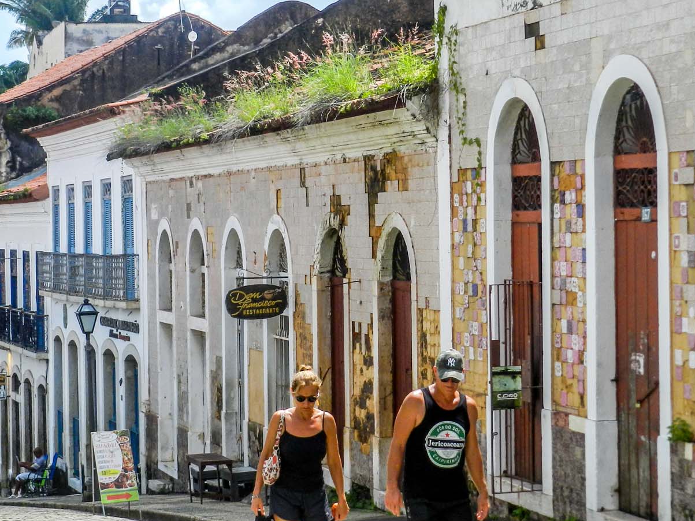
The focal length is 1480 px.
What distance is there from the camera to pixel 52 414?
29.5 m

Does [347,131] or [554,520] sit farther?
[347,131]

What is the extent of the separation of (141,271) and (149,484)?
331 cm

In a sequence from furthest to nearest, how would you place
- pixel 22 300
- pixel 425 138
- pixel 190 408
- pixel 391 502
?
pixel 22 300 → pixel 190 408 → pixel 425 138 → pixel 391 502

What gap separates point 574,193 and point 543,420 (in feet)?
5.53

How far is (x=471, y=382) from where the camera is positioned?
12.1 meters

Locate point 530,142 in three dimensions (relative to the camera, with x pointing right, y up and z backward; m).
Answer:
(1.39, 0.89, -11.30)

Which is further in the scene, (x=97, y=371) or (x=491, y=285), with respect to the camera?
(x=97, y=371)

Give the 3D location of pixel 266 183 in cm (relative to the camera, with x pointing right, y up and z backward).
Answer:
(-94, 89, -1714)

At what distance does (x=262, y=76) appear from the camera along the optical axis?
18689mm

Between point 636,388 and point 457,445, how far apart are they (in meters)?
2.97

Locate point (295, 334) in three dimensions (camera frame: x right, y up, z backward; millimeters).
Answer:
(-571, -814, -16239)

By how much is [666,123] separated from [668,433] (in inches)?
75.4

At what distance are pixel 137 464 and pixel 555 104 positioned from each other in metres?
14.0

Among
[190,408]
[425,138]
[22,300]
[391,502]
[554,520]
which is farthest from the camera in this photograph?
[22,300]

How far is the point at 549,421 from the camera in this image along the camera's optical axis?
10723 mm

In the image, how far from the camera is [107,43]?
132 ft

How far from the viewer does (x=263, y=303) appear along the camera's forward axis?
1568cm

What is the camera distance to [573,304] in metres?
10.5

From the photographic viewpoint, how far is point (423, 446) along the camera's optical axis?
7333mm

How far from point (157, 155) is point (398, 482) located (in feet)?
44.8

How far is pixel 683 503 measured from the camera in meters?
9.07

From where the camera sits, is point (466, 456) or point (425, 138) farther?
point (425, 138)
